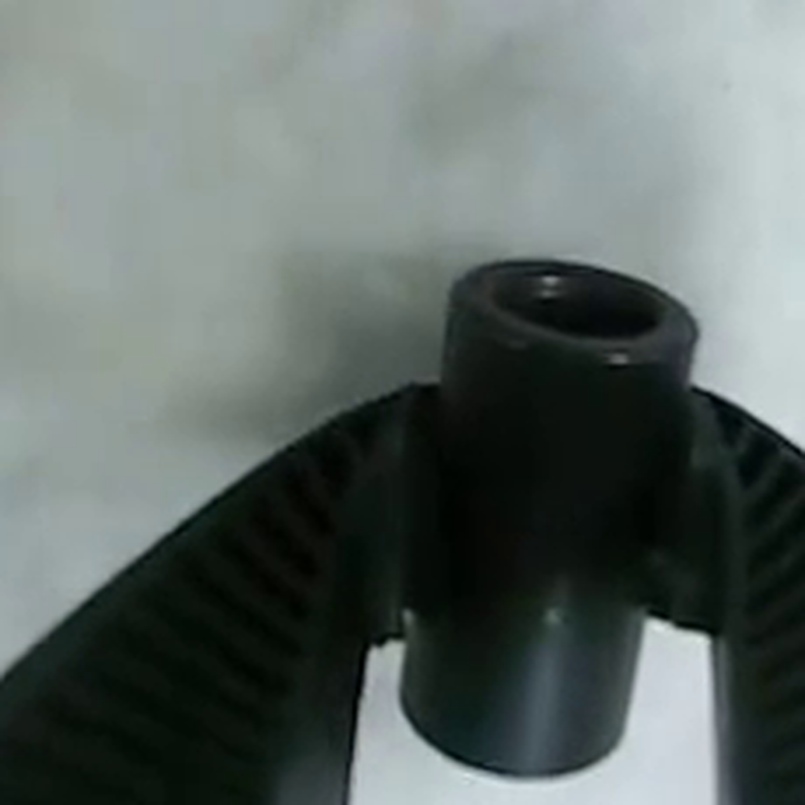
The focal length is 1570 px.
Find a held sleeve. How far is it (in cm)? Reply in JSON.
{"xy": [547, 530], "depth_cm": 11.1}
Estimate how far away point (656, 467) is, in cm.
11.2
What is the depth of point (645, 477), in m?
0.112
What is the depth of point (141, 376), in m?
0.119
